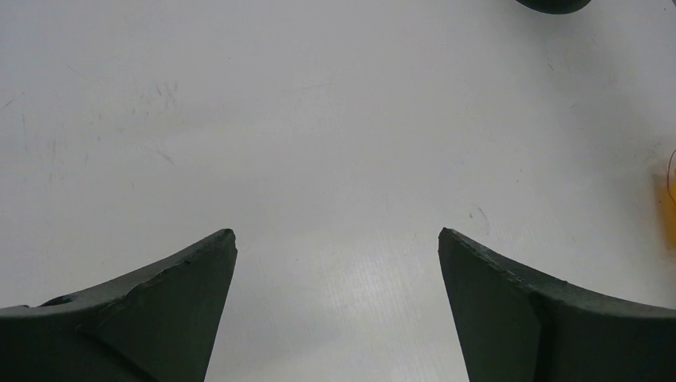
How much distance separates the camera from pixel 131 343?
75mm

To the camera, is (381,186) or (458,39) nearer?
(381,186)

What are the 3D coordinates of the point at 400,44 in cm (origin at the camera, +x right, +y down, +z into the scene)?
(8.4, -21.7, 49.2)

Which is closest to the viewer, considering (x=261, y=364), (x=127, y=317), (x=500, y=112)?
(x=127, y=317)

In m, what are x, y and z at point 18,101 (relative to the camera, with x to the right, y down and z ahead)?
(-0.382, -0.112, 0.405)

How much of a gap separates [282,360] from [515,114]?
438 mm

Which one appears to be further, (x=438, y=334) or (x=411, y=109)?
(x=411, y=109)

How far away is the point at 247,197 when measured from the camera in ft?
1.332

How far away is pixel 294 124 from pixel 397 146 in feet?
0.441

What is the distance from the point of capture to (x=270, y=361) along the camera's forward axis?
1.190 ft

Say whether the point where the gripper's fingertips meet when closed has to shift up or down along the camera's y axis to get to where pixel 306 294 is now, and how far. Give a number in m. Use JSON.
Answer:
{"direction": "down", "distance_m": 0.091}

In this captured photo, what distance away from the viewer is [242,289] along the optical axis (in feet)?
1.240

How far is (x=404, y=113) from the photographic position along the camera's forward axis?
46.1cm

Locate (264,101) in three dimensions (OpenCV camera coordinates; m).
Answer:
(-0.100, -0.120, 0.442)

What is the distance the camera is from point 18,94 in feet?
1.336

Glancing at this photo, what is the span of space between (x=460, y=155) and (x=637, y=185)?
0.262 metres

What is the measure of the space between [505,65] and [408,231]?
0.976 feet

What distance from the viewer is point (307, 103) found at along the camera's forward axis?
1.471ft

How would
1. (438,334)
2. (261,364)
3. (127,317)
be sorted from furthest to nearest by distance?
1. (438,334)
2. (261,364)
3. (127,317)

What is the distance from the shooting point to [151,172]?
1.315 ft

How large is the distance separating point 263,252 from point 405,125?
0.242 meters

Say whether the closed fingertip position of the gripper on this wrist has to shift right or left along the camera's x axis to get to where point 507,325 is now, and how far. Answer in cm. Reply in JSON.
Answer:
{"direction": "right", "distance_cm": 4.4}

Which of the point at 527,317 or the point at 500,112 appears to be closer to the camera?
the point at 527,317

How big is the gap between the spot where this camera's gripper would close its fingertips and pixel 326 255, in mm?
255

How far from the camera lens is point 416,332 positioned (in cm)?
38.8

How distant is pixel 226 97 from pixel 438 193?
11.56 inches

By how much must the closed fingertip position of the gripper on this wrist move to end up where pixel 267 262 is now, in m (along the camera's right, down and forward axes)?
(-0.082, 0.057, 0.239)
